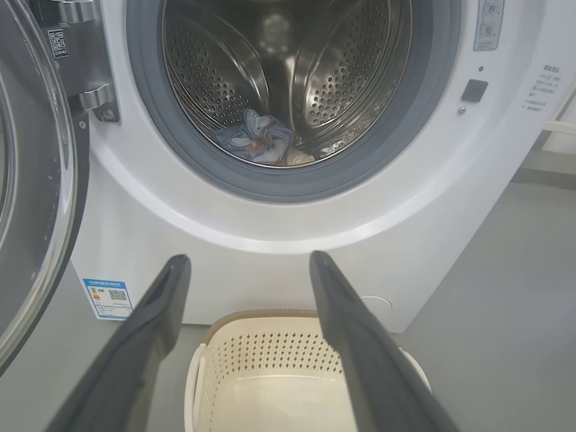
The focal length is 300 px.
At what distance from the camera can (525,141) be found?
1.150 ft

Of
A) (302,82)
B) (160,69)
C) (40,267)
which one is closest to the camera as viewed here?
(40,267)

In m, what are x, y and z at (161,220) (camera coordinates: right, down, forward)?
(-0.158, 0.006, 0.366)

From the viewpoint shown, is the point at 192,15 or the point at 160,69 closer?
the point at 160,69

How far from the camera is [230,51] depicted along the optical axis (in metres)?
0.569

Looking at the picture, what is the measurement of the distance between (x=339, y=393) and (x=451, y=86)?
0.460 meters

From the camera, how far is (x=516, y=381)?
554 mm

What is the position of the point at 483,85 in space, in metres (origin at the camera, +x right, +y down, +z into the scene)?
(0.204, -0.137, 0.323)

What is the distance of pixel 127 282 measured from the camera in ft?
1.419

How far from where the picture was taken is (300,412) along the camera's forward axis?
18.08 inches

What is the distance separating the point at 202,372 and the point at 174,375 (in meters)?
0.141

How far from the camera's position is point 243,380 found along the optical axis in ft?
1.557

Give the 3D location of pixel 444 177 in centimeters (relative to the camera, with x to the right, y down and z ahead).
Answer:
(19.0, -4.7, 38.0)

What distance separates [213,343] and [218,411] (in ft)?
0.375

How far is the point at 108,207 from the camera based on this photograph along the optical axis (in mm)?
346

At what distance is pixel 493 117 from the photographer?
338 millimetres

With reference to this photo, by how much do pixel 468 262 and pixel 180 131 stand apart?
0.779 metres

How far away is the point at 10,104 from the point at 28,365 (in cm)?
46.4

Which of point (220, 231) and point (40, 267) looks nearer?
point (40, 267)

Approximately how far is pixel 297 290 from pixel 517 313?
0.531 m

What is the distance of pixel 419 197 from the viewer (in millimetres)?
395

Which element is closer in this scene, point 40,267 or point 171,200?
point 40,267

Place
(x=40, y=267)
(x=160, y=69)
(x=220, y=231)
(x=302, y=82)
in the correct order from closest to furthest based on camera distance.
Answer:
(x=40, y=267)
(x=160, y=69)
(x=220, y=231)
(x=302, y=82)
